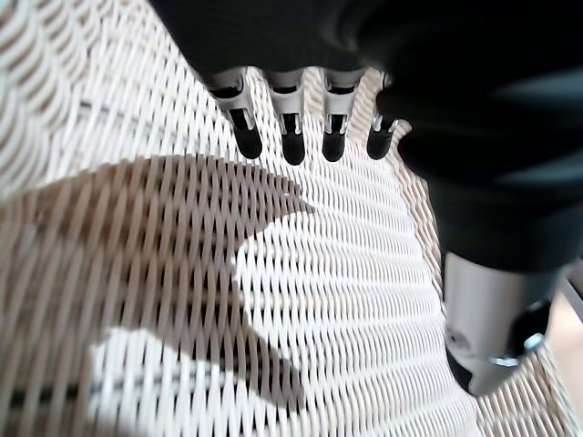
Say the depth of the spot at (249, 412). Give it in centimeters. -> Roughly 11.5 centimeters.
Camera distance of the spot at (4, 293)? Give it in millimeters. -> Roughly 84 millimeters from the viewpoint.
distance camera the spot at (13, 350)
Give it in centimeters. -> About 8.1 centimeters from the camera.
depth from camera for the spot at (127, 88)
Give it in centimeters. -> It's about 13.7 centimeters away.
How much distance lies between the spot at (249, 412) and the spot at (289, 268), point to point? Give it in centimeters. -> I get 7.1 centimeters.
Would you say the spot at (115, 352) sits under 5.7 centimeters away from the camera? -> Nope
